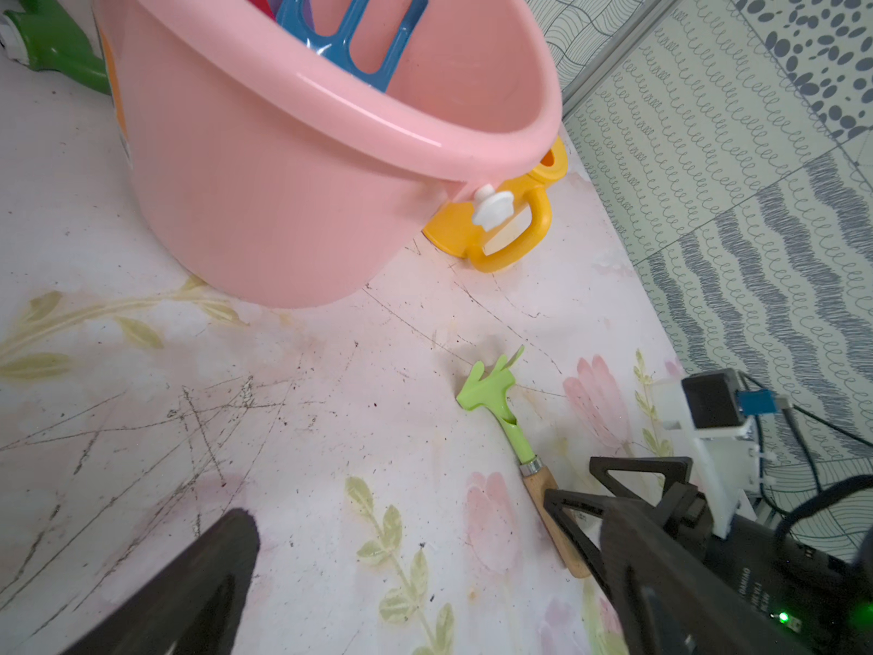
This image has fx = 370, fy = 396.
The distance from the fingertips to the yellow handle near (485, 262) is 11.0 inches.
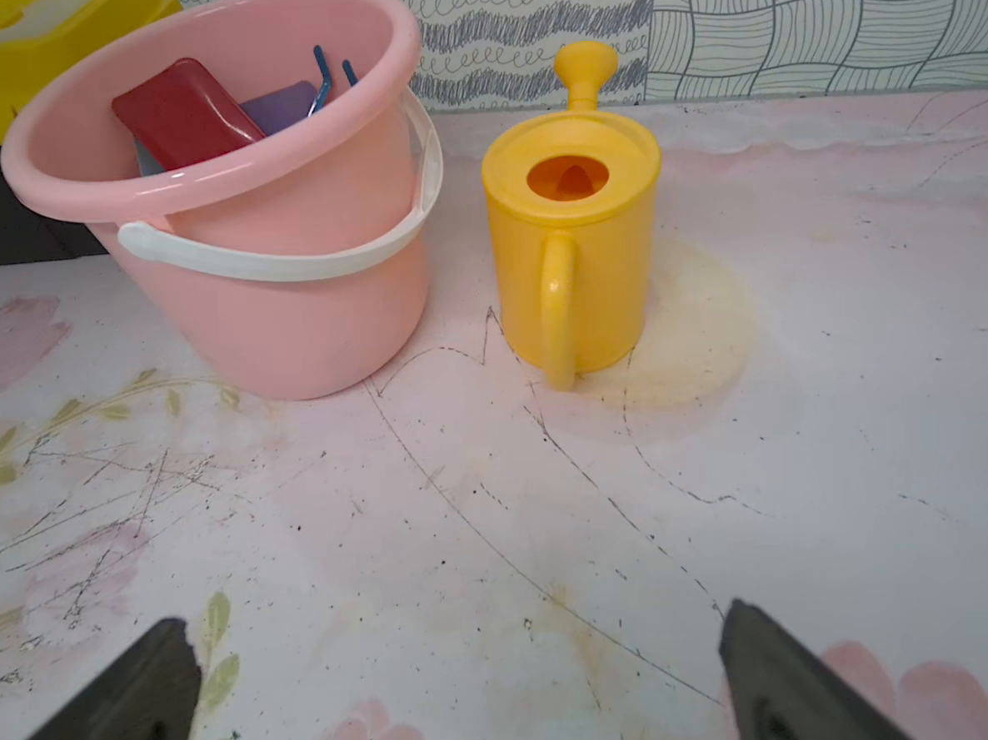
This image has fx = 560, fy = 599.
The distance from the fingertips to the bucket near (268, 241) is 8.1 inches.
